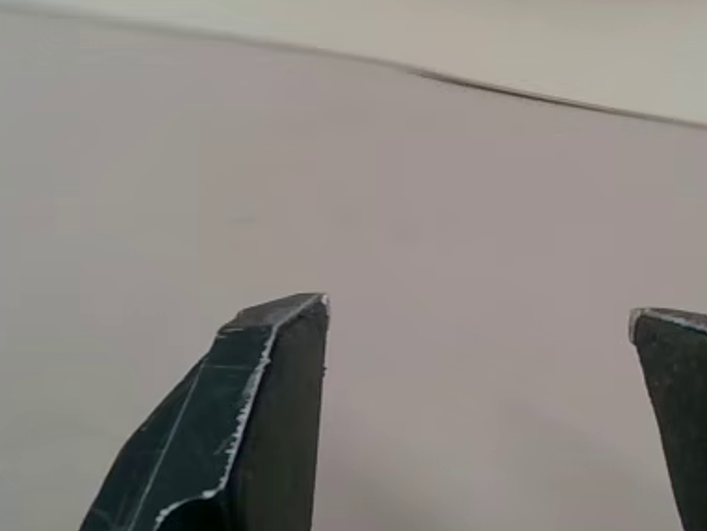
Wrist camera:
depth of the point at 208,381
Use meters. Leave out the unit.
0.071
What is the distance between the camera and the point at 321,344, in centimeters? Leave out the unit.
9.5
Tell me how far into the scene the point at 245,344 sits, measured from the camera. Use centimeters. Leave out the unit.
7.6
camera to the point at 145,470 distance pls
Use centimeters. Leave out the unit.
6.4
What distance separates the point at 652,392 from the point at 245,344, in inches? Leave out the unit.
2.1
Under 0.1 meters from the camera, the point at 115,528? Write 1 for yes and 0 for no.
1
